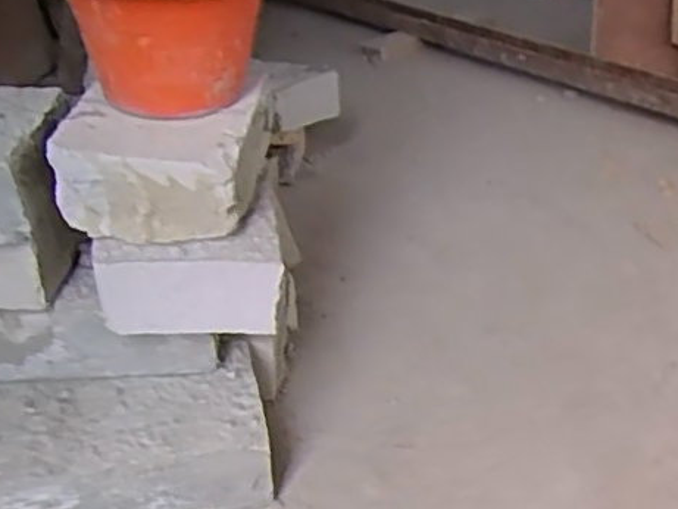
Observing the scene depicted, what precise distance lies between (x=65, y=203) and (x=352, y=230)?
2.411 feet

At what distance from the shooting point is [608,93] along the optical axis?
2.135 m

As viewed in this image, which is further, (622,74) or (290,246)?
(622,74)

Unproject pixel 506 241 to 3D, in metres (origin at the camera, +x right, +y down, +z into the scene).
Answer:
(0.313, -0.023, 1.603)

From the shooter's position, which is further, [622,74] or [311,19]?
[311,19]

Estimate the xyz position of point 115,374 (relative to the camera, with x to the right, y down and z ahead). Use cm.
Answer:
(-26.7, 14.3, 104.9)

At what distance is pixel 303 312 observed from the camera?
1.333 m

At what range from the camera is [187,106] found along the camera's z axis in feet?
3.054

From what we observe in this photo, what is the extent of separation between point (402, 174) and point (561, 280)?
51.7 cm

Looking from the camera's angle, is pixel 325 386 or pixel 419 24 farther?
pixel 419 24

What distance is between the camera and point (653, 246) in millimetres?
1554

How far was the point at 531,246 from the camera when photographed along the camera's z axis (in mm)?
1581

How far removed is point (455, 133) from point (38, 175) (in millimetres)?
1267

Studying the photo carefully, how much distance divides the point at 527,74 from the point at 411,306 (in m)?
1.171

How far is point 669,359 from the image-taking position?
122.6 cm

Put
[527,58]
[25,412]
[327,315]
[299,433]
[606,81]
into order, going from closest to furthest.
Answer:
1. [25,412]
2. [299,433]
3. [327,315]
4. [606,81]
5. [527,58]

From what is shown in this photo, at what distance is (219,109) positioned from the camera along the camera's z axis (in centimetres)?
94.6

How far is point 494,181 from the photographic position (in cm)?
182.4

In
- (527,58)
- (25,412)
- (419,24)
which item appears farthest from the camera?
(419,24)

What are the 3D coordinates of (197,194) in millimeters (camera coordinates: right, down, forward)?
(-144, -61, 886)

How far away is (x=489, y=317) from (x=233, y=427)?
0.537 m

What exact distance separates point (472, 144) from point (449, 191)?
9.36 inches

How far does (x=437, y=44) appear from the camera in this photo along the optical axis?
2518 millimetres
